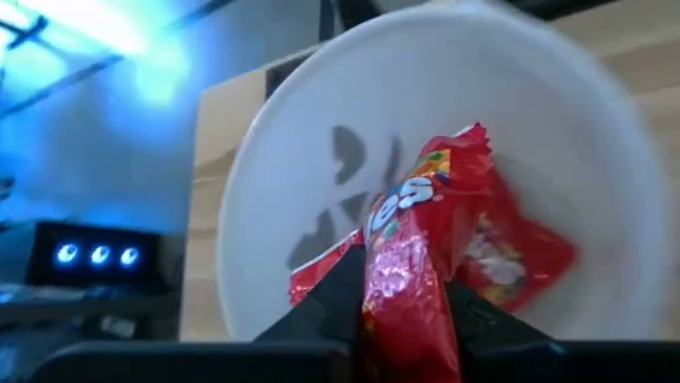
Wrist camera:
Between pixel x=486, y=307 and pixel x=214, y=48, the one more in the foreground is pixel x=486, y=307.
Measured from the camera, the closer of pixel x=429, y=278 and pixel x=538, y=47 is pixel x=429, y=278.
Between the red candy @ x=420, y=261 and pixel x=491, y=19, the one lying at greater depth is pixel x=491, y=19.
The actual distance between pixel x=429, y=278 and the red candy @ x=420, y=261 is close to 0.005 m.
